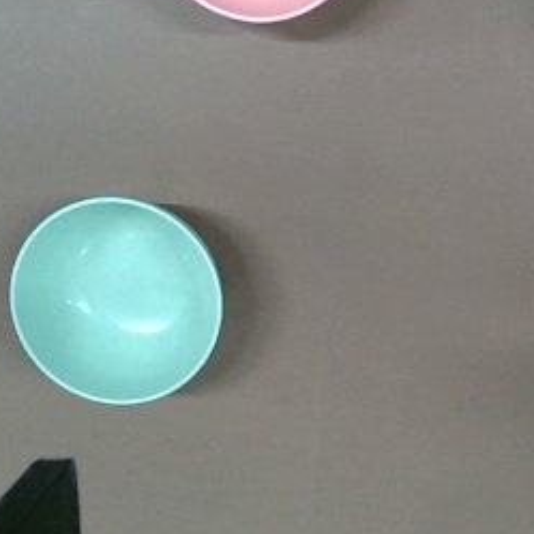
The breadth of the green bowl is about 0.13 meters.
From where the picture was taken, the green bowl is about 0.57 meters away.
